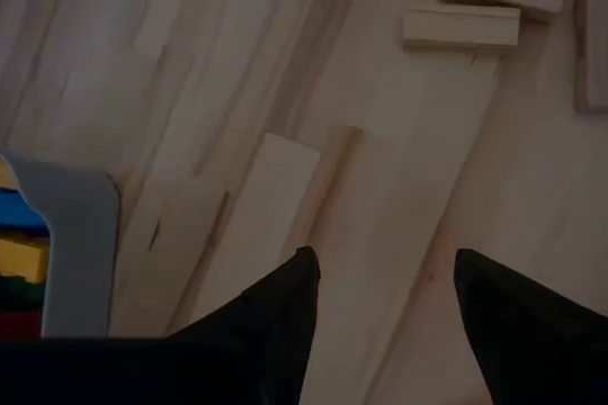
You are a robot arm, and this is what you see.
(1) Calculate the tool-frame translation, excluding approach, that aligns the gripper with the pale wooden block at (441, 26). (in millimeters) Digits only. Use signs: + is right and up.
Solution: [43, 84]
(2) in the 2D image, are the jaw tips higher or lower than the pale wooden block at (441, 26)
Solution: lower
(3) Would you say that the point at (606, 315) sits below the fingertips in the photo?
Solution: yes
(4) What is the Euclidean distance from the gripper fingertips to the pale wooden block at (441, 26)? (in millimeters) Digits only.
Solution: 187
